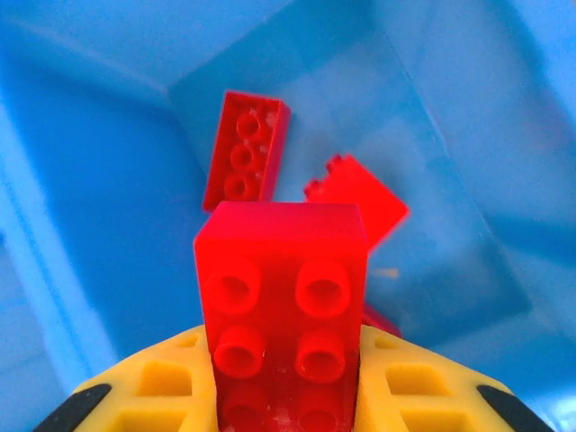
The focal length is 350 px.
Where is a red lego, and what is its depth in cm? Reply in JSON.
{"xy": [253, 128], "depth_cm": 18.7}
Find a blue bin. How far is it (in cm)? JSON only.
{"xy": [448, 94], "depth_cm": 18.0}
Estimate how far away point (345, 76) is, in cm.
19.0
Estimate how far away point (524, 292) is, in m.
0.174
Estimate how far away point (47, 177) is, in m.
0.112
